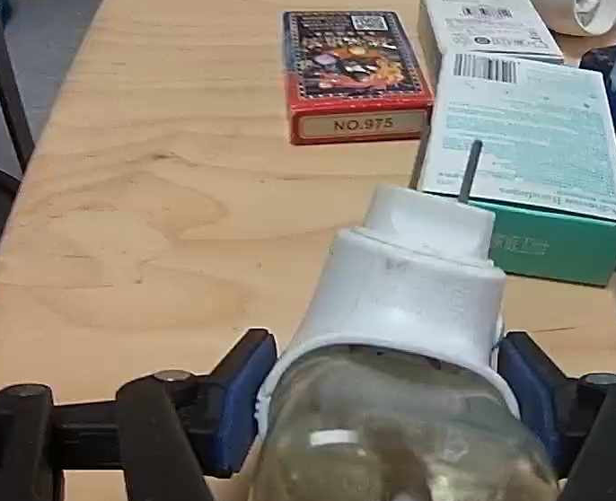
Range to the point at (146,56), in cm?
32.8
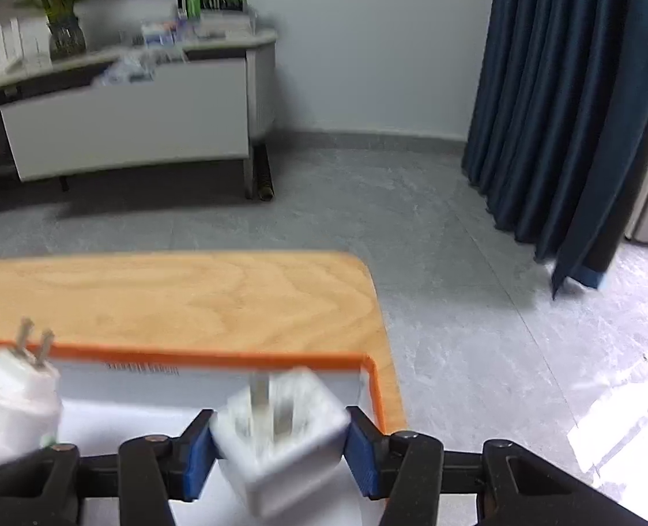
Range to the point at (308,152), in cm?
148.5
